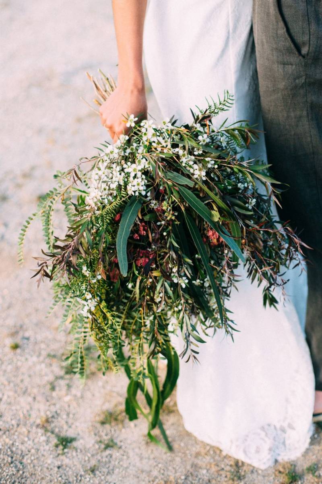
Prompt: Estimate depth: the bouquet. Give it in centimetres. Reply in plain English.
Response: That's 109.5 centimeters.

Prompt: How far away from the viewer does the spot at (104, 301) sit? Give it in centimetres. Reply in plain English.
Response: Roughly 115.9 centimeters.

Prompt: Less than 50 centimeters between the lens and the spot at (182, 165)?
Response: no

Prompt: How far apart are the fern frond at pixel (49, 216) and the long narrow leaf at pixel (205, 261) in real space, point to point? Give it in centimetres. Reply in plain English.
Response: 29.4 centimeters or so.

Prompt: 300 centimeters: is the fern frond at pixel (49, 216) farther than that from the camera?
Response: no

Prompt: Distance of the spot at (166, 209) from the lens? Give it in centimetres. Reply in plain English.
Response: 108.5 centimeters, roughly.

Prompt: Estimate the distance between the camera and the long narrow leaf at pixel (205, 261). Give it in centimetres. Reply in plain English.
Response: I'd say 107.0 centimeters.

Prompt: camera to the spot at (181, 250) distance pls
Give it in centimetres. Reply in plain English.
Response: It's 110.2 centimeters away.

